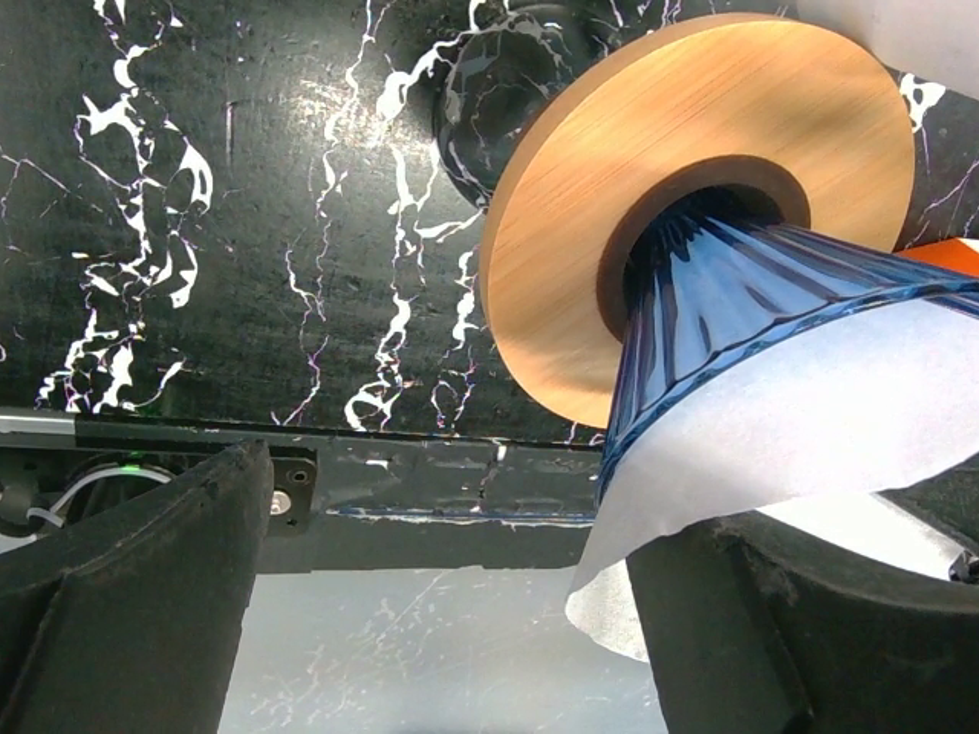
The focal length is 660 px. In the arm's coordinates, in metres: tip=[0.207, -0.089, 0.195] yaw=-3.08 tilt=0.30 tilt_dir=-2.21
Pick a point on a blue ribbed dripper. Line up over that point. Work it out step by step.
Blue ribbed dripper: pixel (735, 282)
Where the gripper would land: (363, 171)
Offset right in the image ≈ 0.058 m
Offset up in the image ≈ 0.042 m (measured in the arm's xy plane; from this camera angle, the point appears below the landing spot)
Image right, in the arm's axes = (cos(yaw), sin(yaw)) = (cos(-3.08), sin(-3.08)) = (-0.998, -0.062)
Image up, in the arm's axes = (-sin(yaw), cos(yaw)) = (0.062, -0.998)
Move = offset right × image right + offset up × image up = 0.058 × (-0.998, -0.062) + 0.042 × (0.062, -0.998) = (-0.055, -0.046) m
Goal = tip + move = (0.207, -0.089) + (-0.055, -0.046) = (0.152, -0.135) m
Distance to move = √((-0.055)² + (-0.046)²) = 0.072 m
Already lined up (within 0.02 m)? 0.072 ≥ 0.02, so no
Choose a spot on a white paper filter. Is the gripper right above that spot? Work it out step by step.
White paper filter: pixel (906, 386)
Where the gripper would land: (363, 171)
Offset right in the image ≈ 0.058 m
Offset up in the image ≈ 0.048 m (measured in the arm's xy plane; from this camera angle, the point appears below the landing spot)
Image right, in the arm's axes = (cos(yaw), sin(yaw)) = (cos(-3.08), sin(-3.08)) = (-0.998, -0.062)
Image up, in the arm's axes = (-sin(yaw), cos(yaw)) = (0.062, -0.998)
Move = offset right × image right + offset up × image up = 0.058 × (-0.998, -0.062) + 0.048 × (0.062, -0.998) = (-0.055, -0.052) m
Goal = tip + move = (0.207, -0.089) + (-0.055, -0.052) = (0.152, -0.141) m
Distance to move = √((-0.055)² + (-0.052)²) = 0.076 m
Lined up (within 0.02 m)? 0.076 ≥ 0.02, so no
